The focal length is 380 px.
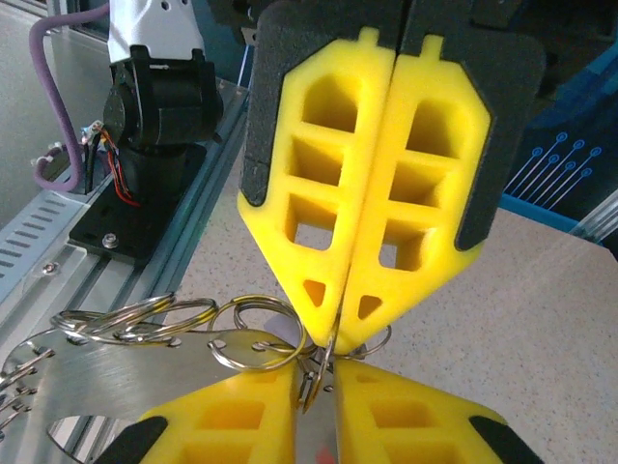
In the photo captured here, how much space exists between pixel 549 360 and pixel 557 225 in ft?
1.37

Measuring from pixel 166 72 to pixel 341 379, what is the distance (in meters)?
0.29

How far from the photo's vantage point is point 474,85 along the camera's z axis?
0.07 metres

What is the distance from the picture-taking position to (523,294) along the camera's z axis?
51.7 cm

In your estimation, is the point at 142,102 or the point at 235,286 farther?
the point at 235,286

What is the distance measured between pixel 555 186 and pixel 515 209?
0.273 feet

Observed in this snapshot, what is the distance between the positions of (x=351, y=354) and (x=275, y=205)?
40 millimetres

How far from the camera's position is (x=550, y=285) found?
21.88 inches

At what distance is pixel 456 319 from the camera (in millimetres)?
436

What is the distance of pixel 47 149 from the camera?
398 millimetres

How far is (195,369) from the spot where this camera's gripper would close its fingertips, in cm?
3.6

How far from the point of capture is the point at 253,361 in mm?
95

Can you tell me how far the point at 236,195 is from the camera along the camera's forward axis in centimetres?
45.0

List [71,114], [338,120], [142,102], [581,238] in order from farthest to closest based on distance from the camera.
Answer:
[581,238] > [71,114] > [142,102] > [338,120]

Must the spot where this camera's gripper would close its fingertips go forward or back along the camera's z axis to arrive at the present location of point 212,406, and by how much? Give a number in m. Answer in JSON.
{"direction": "back", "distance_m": 0.022}

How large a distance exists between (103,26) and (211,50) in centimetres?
17.3

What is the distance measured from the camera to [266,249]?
0.260 feet

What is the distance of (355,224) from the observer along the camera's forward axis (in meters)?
0.08

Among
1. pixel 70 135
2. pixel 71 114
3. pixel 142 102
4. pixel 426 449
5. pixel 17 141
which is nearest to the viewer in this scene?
pixel 426 449

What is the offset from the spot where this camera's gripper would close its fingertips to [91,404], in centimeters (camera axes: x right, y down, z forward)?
(-6.9, 1.8, 2.3)

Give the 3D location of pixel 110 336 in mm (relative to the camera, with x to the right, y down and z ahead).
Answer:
(-55, 28, 104)

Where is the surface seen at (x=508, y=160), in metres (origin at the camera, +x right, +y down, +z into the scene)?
(0.038, -0.014, 0.071)

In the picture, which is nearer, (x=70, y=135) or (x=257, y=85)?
(x=257, y=85)

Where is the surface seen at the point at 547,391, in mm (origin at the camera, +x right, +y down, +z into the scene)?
(258, 169, 409)

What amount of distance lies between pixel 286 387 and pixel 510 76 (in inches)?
2.84

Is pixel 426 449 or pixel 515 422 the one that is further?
pixel 515 422

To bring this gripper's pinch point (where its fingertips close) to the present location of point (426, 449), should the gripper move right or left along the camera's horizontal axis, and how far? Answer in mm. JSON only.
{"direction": "right", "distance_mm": 17}
